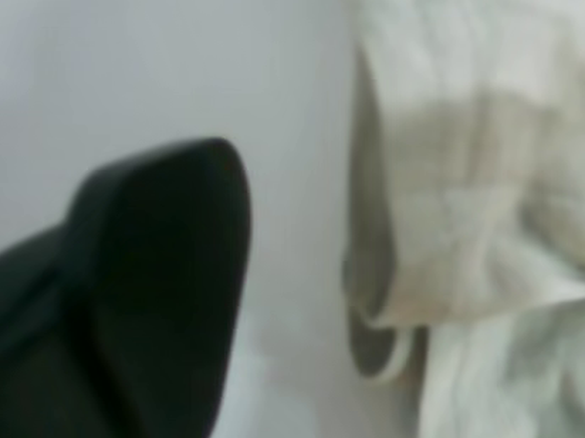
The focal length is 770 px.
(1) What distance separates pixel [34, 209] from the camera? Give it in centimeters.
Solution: about 16.0 centimeters
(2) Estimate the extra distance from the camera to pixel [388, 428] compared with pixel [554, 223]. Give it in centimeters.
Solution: about 3.1 centimeters
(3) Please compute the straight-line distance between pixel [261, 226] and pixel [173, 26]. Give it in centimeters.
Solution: about 4.0 centimeters
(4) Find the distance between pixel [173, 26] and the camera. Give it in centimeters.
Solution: about 15.4 centimeters
